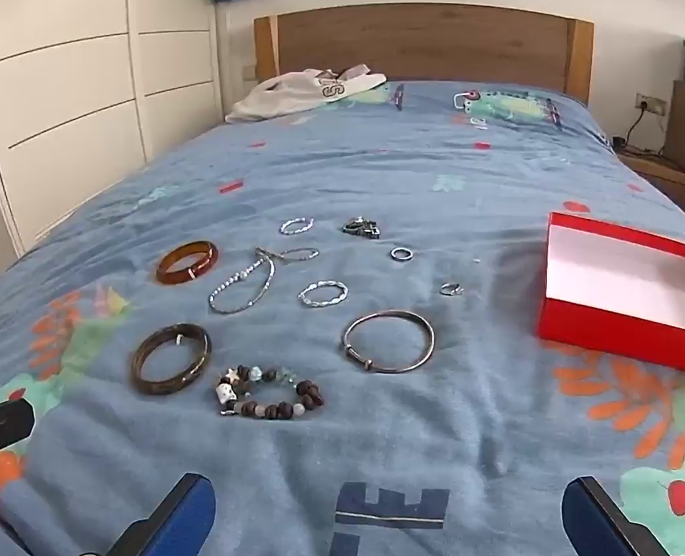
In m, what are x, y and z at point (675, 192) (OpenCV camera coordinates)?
(1.353, -0.446, 1.275)

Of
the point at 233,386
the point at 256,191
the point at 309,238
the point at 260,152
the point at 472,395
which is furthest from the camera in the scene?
the point at 260,152

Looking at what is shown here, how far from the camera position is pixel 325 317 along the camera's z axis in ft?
1.107

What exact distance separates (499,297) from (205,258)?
0.308m

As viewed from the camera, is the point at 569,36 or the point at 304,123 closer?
the point at 304,123

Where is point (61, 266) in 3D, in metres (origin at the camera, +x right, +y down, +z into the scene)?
(-0.444, -0.043, 0.538)

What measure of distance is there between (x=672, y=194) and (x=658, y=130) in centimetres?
47.0

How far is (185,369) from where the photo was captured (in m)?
0.307

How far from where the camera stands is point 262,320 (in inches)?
13.54

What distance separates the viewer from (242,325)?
34.2cm

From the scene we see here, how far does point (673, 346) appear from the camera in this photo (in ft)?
0.765

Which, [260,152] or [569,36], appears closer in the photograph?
[260,152]

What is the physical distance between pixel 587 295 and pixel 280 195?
0.424 meters

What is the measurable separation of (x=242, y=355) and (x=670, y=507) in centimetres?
31.8

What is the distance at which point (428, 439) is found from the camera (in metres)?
0.226

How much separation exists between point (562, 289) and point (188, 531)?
0.370m

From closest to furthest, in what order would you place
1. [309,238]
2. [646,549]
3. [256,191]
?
1. [646,549]
2. [309,238]
3. [256,191]

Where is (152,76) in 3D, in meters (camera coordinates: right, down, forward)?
(-0.835, -0.912, 1.500)

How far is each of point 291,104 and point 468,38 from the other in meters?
0.850

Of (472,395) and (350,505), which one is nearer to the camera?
(350,505)

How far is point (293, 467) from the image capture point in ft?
0.717

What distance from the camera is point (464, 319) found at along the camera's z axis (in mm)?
313

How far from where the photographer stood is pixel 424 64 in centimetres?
167.7
